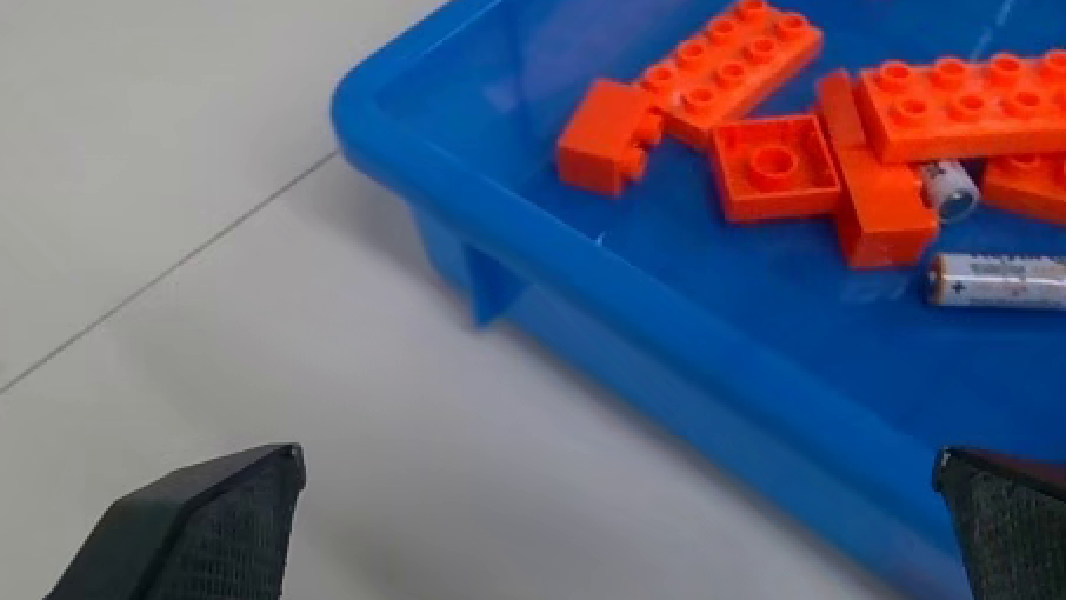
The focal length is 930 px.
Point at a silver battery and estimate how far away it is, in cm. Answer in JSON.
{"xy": [951, 191], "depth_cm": 24.4}
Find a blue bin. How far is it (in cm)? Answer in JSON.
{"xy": [613, 297], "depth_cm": 17.9}
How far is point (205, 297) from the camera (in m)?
0.26
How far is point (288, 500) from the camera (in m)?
0.10
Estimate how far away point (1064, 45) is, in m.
0.29
